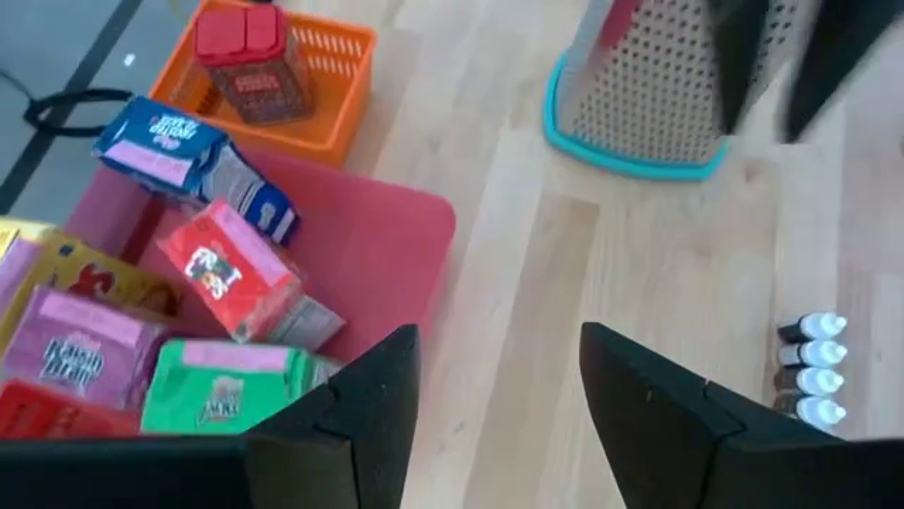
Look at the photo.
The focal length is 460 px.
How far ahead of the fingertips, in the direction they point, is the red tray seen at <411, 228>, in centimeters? 23.0 cm
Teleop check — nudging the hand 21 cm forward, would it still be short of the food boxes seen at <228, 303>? no
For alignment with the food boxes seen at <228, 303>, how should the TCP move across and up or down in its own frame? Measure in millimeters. left 123 mm, down 42 mm
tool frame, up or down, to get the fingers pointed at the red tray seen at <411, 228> down
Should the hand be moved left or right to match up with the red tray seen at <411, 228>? left
